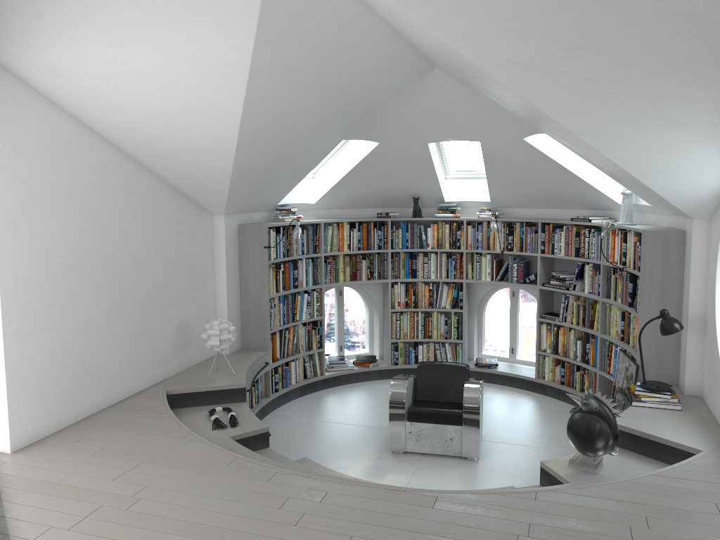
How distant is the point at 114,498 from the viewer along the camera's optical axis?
3549mm

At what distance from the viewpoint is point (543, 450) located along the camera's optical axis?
5.79 metres

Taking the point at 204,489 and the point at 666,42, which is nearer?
the point at 666,42

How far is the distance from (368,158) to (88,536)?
4.76m

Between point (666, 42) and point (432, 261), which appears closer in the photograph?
point (666, 42)

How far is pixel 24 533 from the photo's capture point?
320cm

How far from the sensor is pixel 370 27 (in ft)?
13.6

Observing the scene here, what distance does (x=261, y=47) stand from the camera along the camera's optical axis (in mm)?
3554

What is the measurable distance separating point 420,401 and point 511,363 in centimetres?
245

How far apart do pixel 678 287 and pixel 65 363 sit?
5.03 meters

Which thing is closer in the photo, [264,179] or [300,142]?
[300,142]

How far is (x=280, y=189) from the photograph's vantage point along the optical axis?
22.0 feet

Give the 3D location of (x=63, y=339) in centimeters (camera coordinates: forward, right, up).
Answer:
(458, -218, -65)

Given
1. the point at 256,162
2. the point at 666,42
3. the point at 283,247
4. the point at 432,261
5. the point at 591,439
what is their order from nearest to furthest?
the point at 666,42 < the point at 591,439 < the point at 256,162 < the point at 283,247 < the point at 432,261

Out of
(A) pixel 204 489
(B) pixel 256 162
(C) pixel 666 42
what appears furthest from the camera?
(B) pixel 256 162

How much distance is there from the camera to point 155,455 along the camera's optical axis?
4.12 meters

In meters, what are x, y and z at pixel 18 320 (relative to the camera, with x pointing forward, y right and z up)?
(4.20, -2.30, -0.46)

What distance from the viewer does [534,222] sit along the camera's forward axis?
7574mm

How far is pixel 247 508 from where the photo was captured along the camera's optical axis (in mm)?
3430

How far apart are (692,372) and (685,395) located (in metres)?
0.21

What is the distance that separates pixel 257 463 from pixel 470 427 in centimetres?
226

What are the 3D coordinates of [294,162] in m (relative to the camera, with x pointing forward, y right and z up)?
(6.10, -0.64, 0.87)

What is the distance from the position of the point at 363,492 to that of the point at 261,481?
25.0 inches
